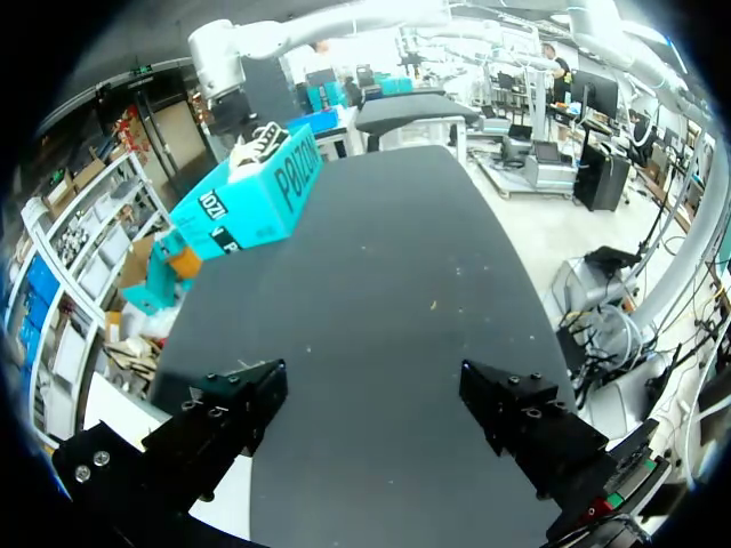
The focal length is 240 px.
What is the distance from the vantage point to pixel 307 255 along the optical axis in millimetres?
426

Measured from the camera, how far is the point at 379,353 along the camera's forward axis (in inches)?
11.02

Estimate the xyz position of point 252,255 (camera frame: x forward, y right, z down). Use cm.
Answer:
(46.7, -25.2, -5.3)

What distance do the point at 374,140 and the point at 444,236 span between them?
1.113 metres

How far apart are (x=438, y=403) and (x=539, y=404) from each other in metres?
0.191

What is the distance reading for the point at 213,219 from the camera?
0.419 m

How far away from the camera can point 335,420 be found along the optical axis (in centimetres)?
23.4

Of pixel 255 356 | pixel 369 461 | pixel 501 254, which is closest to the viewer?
pixel 369 461

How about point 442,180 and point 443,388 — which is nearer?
point 443,388

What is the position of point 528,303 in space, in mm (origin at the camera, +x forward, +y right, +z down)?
(276, 211, 31)

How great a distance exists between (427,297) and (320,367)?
0.166 m

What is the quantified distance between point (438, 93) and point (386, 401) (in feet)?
9.640

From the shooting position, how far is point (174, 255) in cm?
117.0

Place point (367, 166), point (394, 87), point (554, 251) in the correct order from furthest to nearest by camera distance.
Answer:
point (394, 87) > point (554, 251) > point (367, 166)

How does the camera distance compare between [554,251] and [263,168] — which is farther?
[554,251]

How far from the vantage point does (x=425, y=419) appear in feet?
0.715

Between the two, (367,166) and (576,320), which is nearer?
(367,166)

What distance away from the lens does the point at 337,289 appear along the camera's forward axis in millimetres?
359

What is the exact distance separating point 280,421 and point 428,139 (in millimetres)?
2772

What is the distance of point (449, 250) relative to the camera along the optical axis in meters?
0.366

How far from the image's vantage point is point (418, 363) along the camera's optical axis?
0.262 m

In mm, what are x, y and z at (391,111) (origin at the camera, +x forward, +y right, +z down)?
(1255, 122, -1068)

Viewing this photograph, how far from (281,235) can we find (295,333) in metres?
0.236
